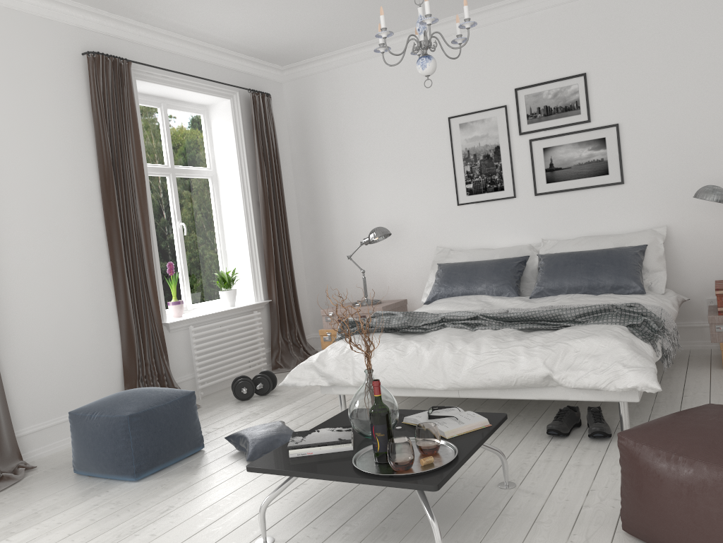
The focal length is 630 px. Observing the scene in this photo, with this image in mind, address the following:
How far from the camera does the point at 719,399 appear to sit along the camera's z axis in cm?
360

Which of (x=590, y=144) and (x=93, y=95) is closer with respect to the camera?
(x=93, y=95)

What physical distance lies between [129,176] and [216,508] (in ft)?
9.11

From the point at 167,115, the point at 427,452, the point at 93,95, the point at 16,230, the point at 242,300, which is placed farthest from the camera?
the point at 242,300

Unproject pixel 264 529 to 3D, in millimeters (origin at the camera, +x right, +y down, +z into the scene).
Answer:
(-382, 1012, 2461)

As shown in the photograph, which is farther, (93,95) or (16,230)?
(93,95)

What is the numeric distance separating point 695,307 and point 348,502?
138 inches

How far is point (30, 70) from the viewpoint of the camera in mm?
4145

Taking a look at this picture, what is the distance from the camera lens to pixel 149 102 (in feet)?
17.9

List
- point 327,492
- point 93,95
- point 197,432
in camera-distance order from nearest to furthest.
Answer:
1. point 327,492
2. point 197,432
3. point 93,95

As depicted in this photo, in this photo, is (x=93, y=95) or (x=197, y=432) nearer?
(x=197, y=432)

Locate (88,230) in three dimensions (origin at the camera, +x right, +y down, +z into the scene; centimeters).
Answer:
(-193, -29, 444)

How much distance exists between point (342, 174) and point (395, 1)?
5.97 ft

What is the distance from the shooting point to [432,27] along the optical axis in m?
5.69

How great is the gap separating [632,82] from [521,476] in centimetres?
354

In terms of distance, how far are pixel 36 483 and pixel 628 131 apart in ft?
15.8

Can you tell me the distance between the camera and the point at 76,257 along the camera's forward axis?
434 cm

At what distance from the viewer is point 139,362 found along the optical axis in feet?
15.2

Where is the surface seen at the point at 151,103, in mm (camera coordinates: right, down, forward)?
(-1834, -1464, 5467)

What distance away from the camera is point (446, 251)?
18.8ft

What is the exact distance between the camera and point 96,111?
4496 mm

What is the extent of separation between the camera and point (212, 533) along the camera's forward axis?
2.61 m

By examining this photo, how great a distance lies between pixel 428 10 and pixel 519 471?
2.24 metres
